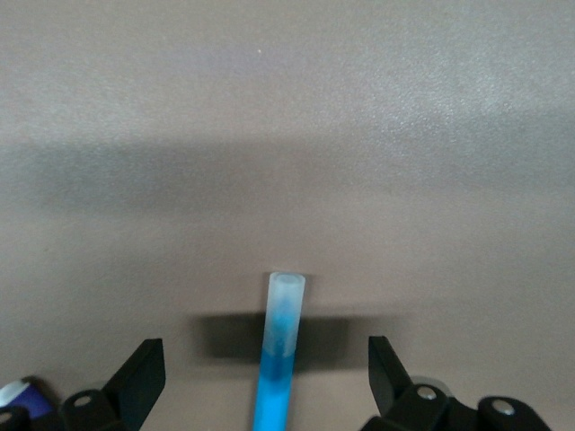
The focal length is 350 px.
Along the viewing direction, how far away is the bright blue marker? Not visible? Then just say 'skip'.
15.1 cm.
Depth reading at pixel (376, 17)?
12.9 cm.
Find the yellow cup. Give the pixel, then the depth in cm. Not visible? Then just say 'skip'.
skip
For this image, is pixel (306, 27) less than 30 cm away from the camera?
Yes.
